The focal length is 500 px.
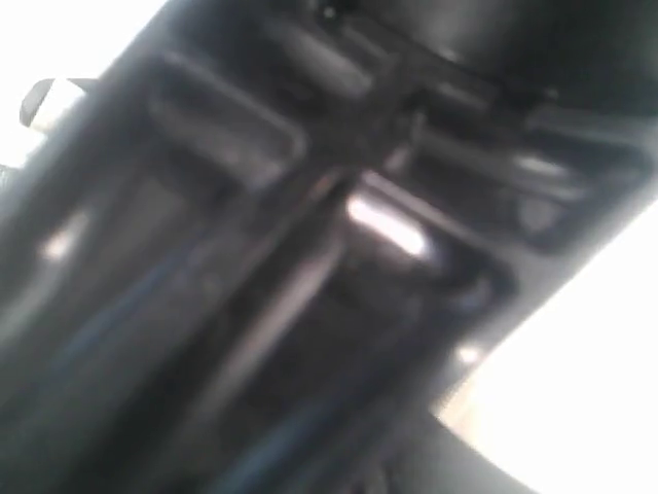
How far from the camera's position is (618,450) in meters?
0.19

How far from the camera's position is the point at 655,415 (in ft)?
0.65

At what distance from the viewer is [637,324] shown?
0.729 feet

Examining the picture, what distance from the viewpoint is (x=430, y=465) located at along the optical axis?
65 mm

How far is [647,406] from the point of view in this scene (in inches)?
7.90

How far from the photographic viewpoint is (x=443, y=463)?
0.07 m

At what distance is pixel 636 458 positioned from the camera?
0.621ft

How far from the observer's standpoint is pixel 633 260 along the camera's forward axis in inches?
9.55

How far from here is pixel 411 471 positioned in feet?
0.21
